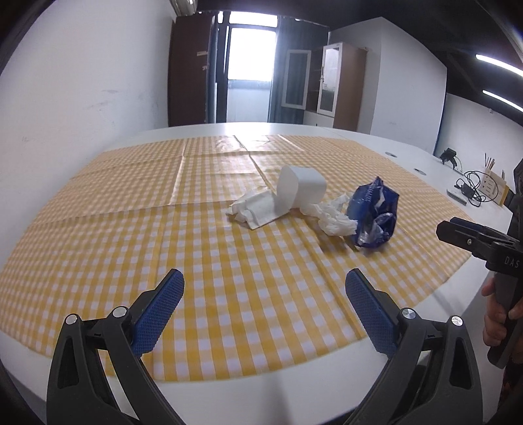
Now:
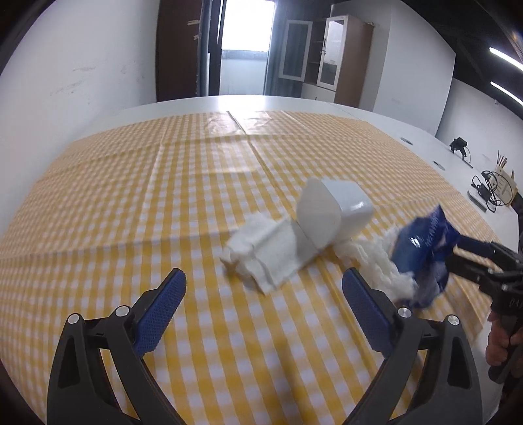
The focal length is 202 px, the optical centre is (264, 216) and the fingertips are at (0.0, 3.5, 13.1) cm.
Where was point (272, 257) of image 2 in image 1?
[258, 209]
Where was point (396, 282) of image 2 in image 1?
[339, 220]
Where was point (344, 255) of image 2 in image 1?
[308, 213]
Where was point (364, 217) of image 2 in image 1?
[319, 188]
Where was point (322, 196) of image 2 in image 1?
[290, 175]
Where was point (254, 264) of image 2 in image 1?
[246, 212]
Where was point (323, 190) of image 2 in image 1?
[290, 171]
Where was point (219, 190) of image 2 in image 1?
[226, 182]
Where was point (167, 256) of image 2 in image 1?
[191, 213]
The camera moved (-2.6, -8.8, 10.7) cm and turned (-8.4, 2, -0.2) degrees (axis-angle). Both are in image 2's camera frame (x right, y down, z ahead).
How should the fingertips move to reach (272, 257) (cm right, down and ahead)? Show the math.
In image 1: (258, 209)
Lens distortion: small
With the camera's turn undone = (258, 209) rotated by (8.4, -2, 0.2) degrees = (251, 179)
Shift in y = 179 − 257 = -78 px
Pixels from centre = 179 − 216 = -37 px
Depth = (focal length × move down − pixels from centre × move ahead) ÷ shift = (202 × (-8.8) − (-37) × 10.7) ÷ (-78) = (-1777.6 − (-395.9)) ÷ (-78) = -1381.7 ÷ (-78) = 17.7 cm
Right of the camera = (x − centre x) × depth ÷ focal length = (272 − 264) × 17.7 ÷ 202 = 0.7 cm
Down from the camera = (y − centre y) × depth ÷ focal length = (257 − 216) × 17.7 ÷ 202 = 3.6 cm
Offset = (right, down, depth) − fingertips = (0.7, 3.6, 17.7) − (0.0, 3.5, 13.1) = (0.7, 0.1, 4.6) cm
Is that point where the fingertips would close? no
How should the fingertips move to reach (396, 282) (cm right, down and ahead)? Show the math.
In image 1: (339, 220)
Lens distortion: too large to triangulate
Depth by eye ≈ 14.4 cm
Right of the camera ≈ 11.7 cm
Down from the camera ≈ 5.8 cm
Offset = (right, down, depth) − fingertips = (11.7, 5.8, 14.4) − (0.0, 3.5, 13.1) = (11.7, 2.3, 1.3) cm
Is that point where the fingertips would close? no
